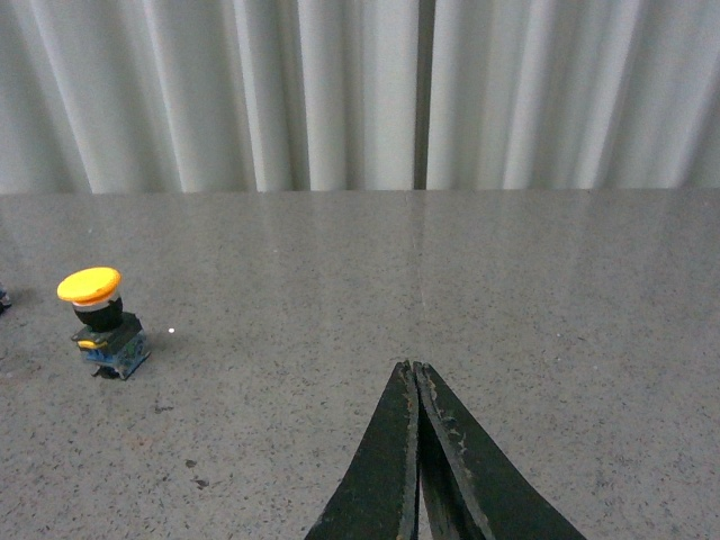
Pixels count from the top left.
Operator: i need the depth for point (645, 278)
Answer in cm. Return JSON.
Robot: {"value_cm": 45.4}
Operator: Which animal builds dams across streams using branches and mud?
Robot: Beavers build dams across streams using branches and mud.
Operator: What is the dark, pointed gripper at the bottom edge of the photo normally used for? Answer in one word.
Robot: Grasping
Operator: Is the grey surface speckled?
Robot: Yes, it is speckled.
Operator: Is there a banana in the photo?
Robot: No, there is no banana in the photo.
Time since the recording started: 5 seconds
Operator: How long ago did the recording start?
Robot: The recording started 5 seconds ago.
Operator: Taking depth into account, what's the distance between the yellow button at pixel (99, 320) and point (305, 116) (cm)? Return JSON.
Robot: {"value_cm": 45.9}
